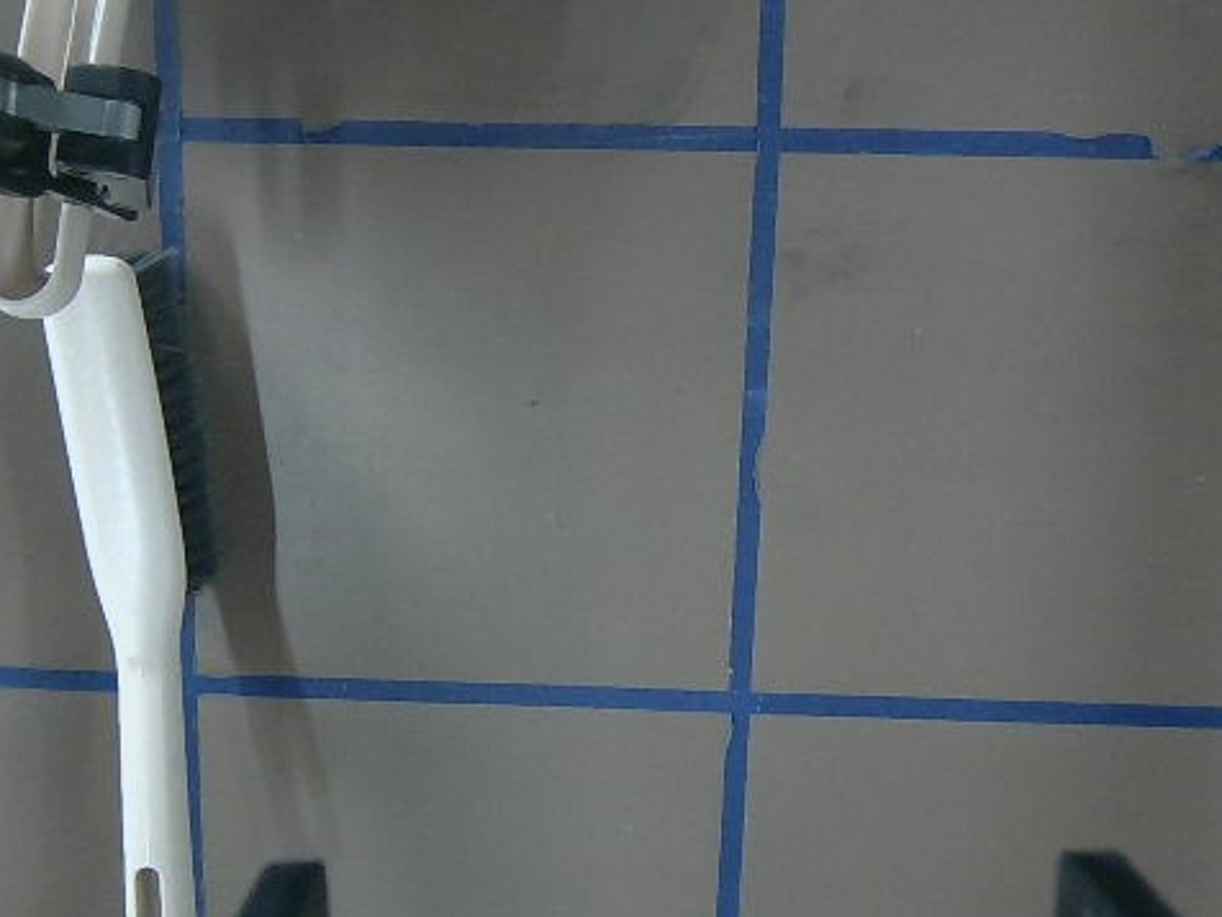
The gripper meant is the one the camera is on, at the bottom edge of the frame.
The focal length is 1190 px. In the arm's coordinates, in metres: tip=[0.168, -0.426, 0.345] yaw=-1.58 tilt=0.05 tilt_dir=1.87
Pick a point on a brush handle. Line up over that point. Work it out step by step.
Brush handle: at (98, 335)
Spot straight below the gripper: (664, 502)
Error right in the image ≈ -0.212 m
Error up in the image ≈ 0.075 m
Image right, in the arm's axes = (cos(yaw), sin(yaw)) = (cos(-1.58), sin(-1.58)) = (-0.009, -1.000)
Image up, in the arm's axes = (-sin(yaw), cos(yaw)) = (1.000, -0.009)
Move = error right × image right + error up × image up = -0.212 × (-0.009, -1.000) + 0.075 × (1.000, -0.009) = (0.077, 0.211) m
New position = tip + move = (0.168, -0.426) + (0.077, 0.211) = (0.245, -0.215) m
Distance to move = √(0.077² + 0.211²) = 0.225 m
Lined up already (within 0.02 m)? 0.225 ≥ 0.02, so no
